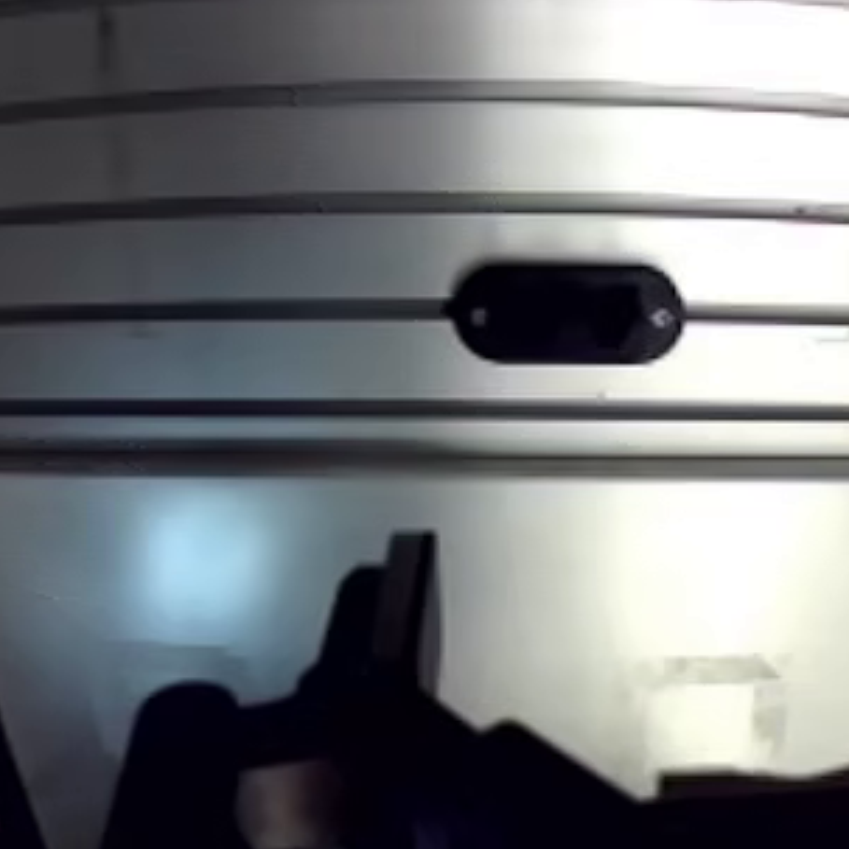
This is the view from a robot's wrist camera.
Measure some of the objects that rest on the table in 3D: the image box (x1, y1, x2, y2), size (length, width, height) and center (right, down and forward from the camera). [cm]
- black oval plastic part: [448, 263, 684, 364]; [10.2, 3.9, 1.5]; [6.4, -5.0, 47.8] cm

